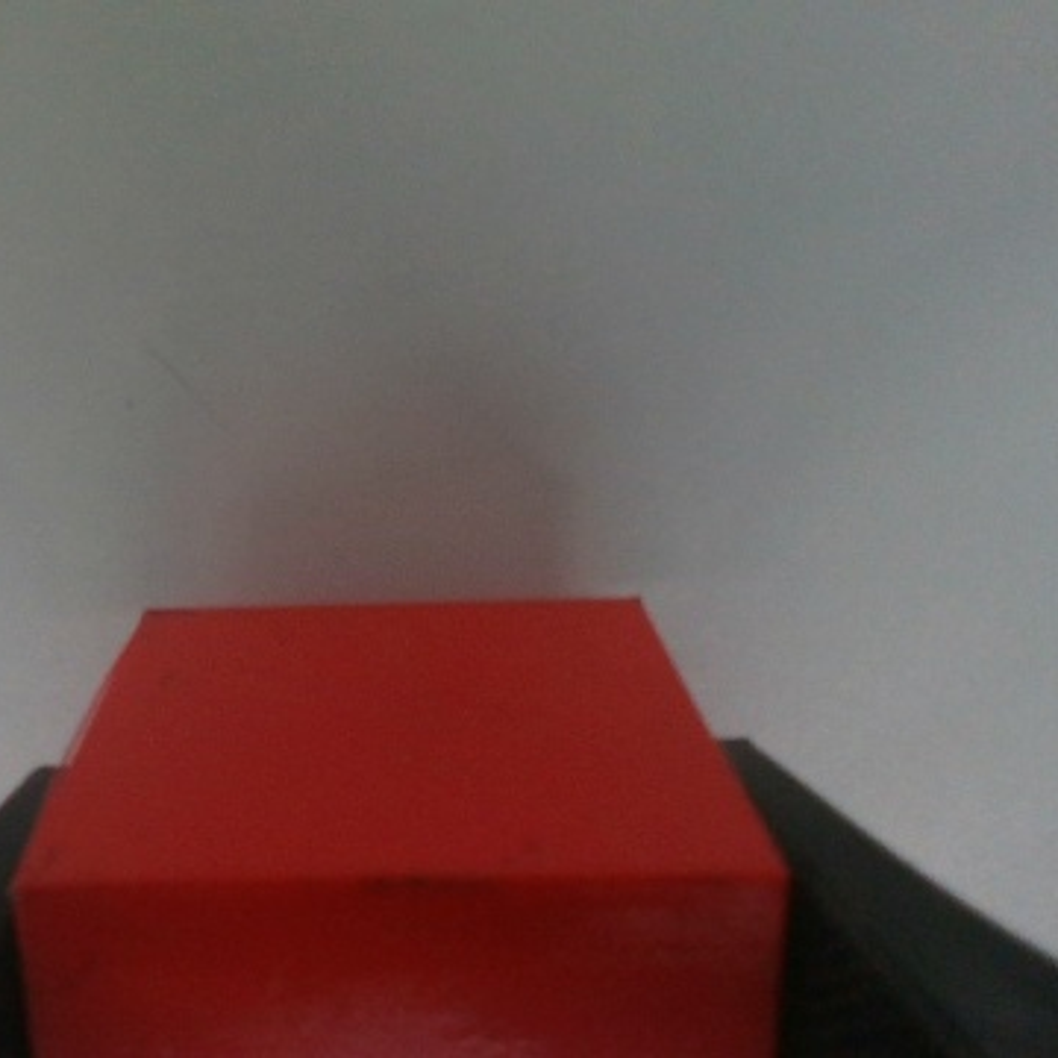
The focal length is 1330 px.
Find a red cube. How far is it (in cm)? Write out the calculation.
Position in the image: (404, 847)
Endpoints: (36, 828), (762, 828)
Size in pixels = 762 − 36 = 726 px
Actual size ≈ 5.3 cm
Distance = focal length × actual size / size in pixels = 1330 × 5.3 / 726 = 9.7 cm
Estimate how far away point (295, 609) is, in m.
0.138
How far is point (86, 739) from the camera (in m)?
0.111
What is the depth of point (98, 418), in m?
0.132
